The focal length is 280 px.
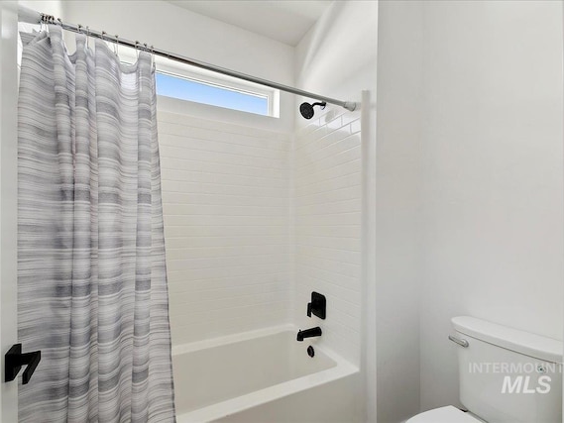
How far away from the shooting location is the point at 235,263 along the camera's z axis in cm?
199

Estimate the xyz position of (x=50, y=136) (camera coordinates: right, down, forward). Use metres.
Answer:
(-0.76, -0.25, 0.91)

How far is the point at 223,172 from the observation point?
6.43ft

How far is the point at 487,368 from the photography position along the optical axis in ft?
3.73

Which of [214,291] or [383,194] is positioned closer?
[383,194]

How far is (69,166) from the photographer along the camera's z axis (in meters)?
0.90

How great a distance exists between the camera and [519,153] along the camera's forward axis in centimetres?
122

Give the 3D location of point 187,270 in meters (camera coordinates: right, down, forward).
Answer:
(-0.62, 0.39, 1.84)

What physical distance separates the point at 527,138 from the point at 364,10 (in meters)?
1.04

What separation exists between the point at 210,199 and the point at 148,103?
2.99ft

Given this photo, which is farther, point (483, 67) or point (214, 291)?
point (214, 291)

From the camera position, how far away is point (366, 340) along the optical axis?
58.7 inches

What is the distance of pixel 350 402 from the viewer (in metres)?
1.45

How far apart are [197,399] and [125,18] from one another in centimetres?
236

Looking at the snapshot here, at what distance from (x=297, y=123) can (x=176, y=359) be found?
5.96 ft

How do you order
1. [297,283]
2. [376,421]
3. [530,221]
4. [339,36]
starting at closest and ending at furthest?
[530,221] → [376,421] → [339,36] → [297,283]

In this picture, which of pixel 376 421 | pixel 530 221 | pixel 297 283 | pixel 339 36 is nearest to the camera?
pixel 530 221

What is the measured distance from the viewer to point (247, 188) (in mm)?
2040

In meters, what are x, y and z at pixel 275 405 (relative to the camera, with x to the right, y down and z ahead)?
(-0.03, 0.84, 1.22)

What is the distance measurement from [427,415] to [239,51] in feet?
7.68

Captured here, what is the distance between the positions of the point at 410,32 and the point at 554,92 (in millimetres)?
797

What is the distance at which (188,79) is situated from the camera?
77.1 inches
